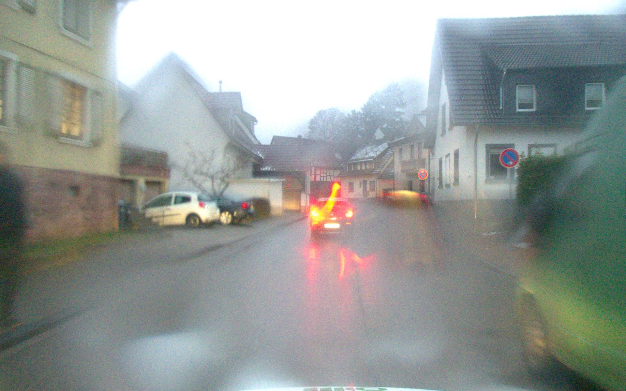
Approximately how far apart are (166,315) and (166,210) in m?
14.6

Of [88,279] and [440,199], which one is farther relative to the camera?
[440,199]

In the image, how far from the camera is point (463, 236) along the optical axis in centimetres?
2013

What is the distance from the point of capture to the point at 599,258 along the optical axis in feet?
11.9

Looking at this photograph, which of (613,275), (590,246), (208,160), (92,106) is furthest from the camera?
(208,160)

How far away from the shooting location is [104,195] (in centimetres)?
1591

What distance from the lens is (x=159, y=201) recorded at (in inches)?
819

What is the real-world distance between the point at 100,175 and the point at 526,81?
1775cm

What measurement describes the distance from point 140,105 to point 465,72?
808 inches

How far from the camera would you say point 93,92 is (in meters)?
15.4

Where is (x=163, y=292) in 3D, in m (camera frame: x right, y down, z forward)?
(-2.45, 1.51, 8.33)

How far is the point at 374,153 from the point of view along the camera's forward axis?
73159mm

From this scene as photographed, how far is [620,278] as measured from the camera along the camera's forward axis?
3.35 metres

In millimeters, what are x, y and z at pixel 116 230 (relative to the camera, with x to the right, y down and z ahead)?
(-6294, 1139, 16447)

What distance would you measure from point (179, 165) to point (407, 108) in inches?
587

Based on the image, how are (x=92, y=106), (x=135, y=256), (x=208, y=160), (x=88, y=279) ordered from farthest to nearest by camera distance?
(x=208, y=160), (x=92, y=106), (x=135, y=256), (x=88, y=279)

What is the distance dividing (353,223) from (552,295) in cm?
1434

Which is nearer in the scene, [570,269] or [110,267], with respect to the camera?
[570,269]

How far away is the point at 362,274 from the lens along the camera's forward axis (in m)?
10.4

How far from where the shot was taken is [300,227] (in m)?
18.8

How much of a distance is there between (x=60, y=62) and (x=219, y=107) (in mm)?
21449

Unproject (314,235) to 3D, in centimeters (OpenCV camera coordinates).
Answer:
(-13, 145, 1866)

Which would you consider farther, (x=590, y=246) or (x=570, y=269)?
(x=570, y=269)
